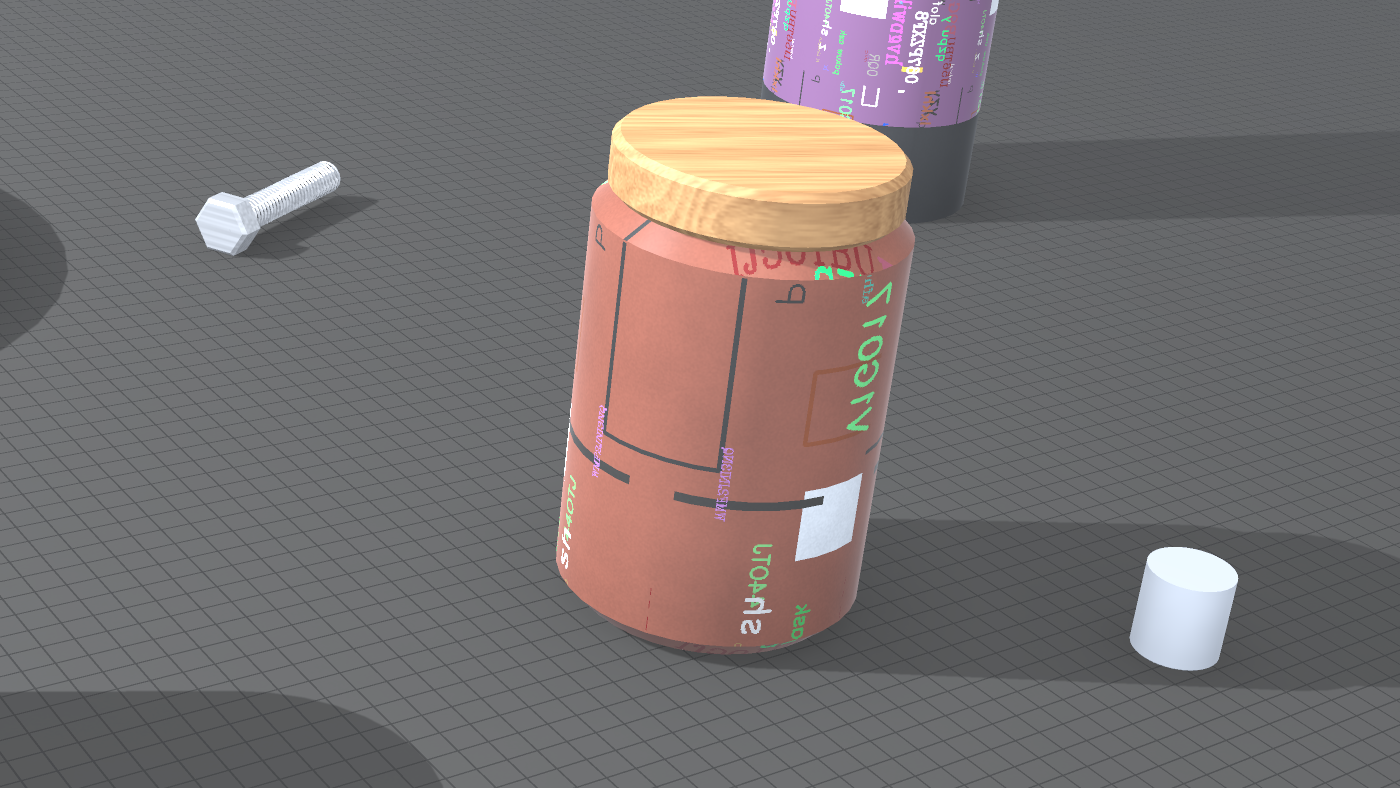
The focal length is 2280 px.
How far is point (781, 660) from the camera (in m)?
0.588
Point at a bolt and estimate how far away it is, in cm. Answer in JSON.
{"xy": [246, 216], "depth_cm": 78.8}
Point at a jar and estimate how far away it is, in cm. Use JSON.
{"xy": [733, 371], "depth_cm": 54.8}
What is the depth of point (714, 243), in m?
0.541
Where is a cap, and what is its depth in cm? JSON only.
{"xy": [1183, 608], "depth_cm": 60.0}
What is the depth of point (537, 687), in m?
0.563
